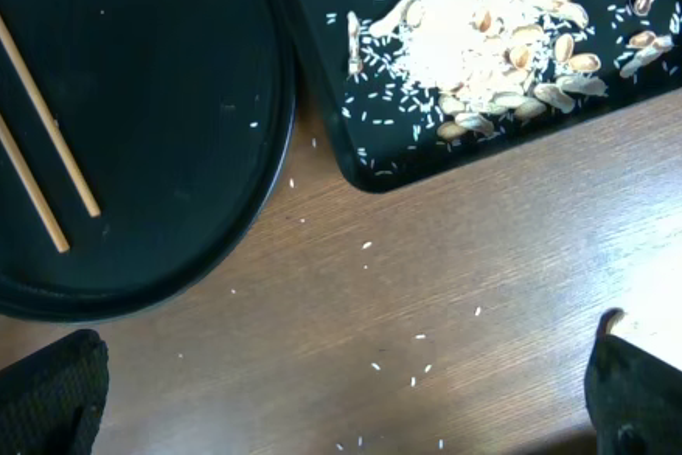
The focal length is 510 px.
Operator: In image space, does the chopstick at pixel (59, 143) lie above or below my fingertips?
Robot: Above
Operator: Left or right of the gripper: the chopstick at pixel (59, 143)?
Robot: Left
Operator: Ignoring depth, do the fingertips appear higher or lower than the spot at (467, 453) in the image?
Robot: Higher
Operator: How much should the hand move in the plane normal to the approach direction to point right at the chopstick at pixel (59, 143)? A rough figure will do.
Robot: Left by 22 centimetres and down by 7 centimetres
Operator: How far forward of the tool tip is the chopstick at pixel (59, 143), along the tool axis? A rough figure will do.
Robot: 29 centimetres
